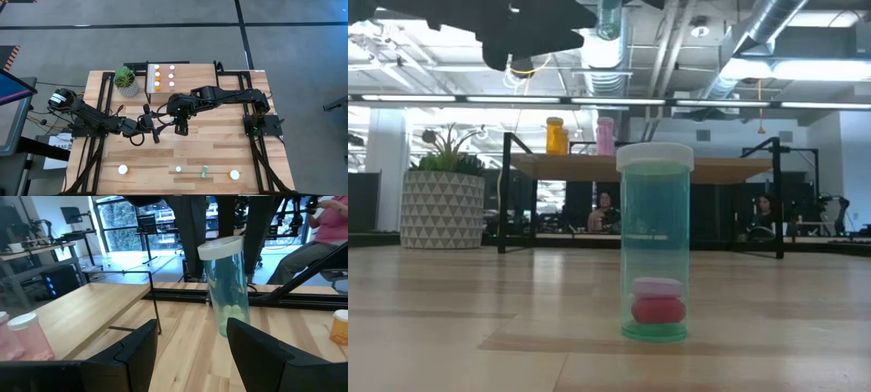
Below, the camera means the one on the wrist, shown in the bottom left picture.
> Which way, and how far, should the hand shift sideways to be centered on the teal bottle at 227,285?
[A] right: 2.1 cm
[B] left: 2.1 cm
A
